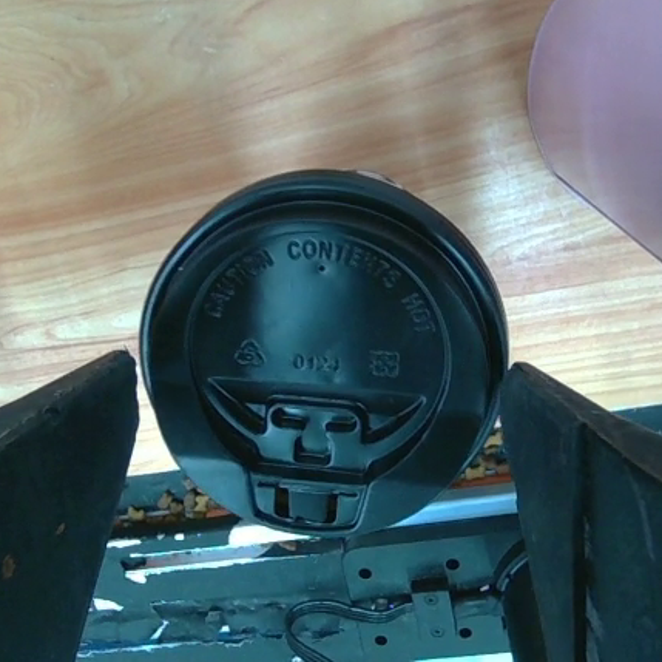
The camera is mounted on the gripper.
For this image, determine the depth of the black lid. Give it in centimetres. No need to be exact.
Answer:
14
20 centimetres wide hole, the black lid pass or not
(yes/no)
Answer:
Yes
